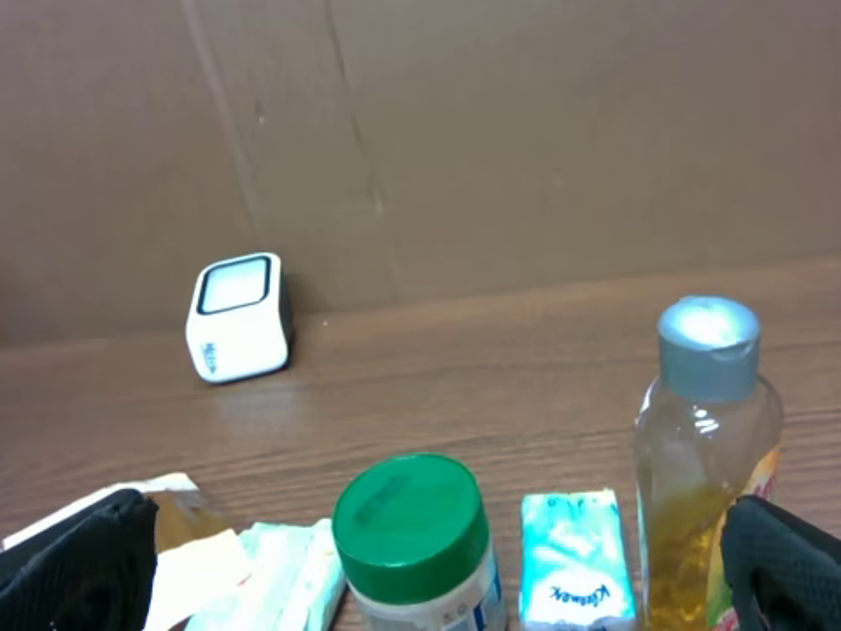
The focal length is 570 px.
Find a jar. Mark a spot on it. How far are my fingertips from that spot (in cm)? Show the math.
Where the fingertips would meet: pixel (449, 521), depth ≈ 9.5 cm
Jar: pixel (410, 528), depth ≈ 23.0 cm
Ahead = object depth - fingertip depth = 23.0 - 9.5 = 13.5 cm
Right of the fingertips ≈ -1.6 cm
Down from the fingertips ≈ 5.3 cm
Distance = √(ahead² + right² + down²) = √(13.5² + (-1.6)² + 5.3²) = 14.6 cm
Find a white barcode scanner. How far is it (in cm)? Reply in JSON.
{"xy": [239, 316], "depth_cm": 53.1}
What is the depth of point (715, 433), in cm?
18.3
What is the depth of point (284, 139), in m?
0.589
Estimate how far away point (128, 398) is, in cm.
56.3
